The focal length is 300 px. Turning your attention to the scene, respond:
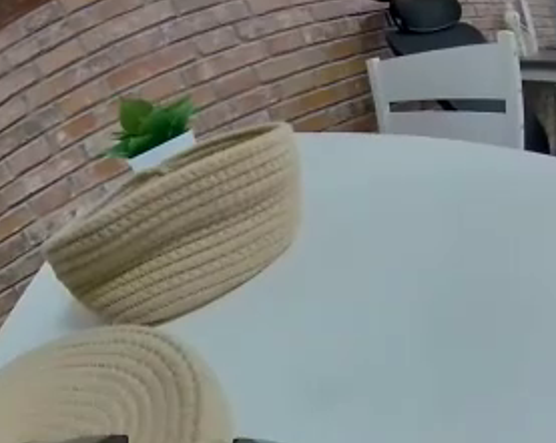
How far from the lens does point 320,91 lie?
37.24 inches

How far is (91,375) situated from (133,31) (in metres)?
0.827

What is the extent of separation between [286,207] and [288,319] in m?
0.092

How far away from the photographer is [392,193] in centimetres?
28.7

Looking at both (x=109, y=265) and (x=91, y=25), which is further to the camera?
(x=91, y=25)

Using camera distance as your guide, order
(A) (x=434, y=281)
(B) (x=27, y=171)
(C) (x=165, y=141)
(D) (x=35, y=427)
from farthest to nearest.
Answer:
(B) (x=27, y=171)
(C) (x=165, y=141)
(A) (x=434, y=281)
(D) (x=35, y=427)

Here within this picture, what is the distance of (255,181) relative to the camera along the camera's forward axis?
0.688 feet

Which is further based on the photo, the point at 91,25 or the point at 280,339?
the point at 91,25

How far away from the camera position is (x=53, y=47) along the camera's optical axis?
58.4 centimetres

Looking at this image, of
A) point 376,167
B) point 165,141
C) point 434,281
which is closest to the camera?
point 434,281

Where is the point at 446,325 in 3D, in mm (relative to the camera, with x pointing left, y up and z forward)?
(-82, -45, 140)

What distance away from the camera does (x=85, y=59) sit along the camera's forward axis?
62.8 centimetres

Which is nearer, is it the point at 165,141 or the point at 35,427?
the point at 35,427

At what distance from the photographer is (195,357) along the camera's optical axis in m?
0.126

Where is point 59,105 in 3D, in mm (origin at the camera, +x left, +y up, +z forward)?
(502, 316, 615)

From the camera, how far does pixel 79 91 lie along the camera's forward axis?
635mm

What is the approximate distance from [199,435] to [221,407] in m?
0.016

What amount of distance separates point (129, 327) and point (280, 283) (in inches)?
4.05

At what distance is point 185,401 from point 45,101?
805mm

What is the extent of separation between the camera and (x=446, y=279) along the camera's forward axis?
169mm

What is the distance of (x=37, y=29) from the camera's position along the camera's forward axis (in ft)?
1.821

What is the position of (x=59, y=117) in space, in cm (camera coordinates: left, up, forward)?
(50.7, 28.7, 62.0)

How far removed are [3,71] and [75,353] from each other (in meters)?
0.803
